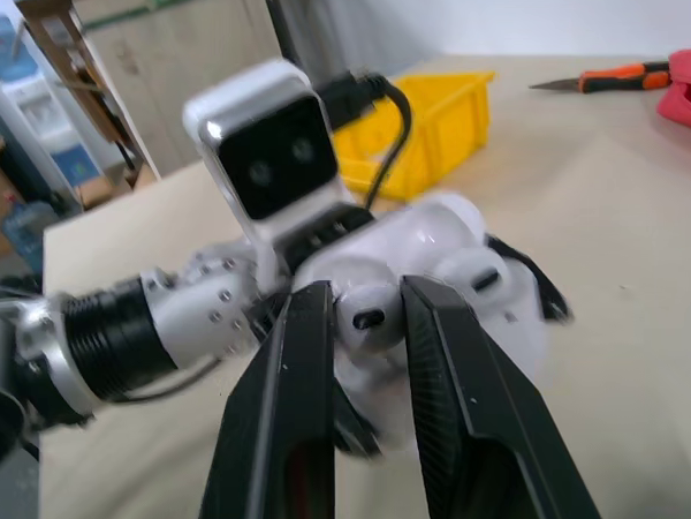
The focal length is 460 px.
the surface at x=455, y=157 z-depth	47.7cm
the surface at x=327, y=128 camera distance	17.7cm
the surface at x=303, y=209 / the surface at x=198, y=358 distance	10.9cm
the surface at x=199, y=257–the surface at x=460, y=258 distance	16.6cm
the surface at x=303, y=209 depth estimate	18.3cm
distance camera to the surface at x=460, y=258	11.7cm
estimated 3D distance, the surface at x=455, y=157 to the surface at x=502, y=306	38.5cm
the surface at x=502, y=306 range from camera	11.9cm
